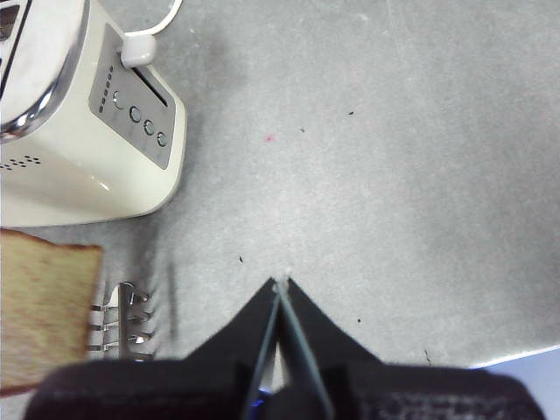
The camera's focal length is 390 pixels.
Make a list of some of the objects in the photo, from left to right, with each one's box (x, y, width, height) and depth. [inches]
- bread slice: [0, 229, 102, 166]; 9.7 in
- cream toaster: [0, 0, 186, 227]; 11.5 in
- metal toast rack: [88, 283, 65, 78]; 14.7 in

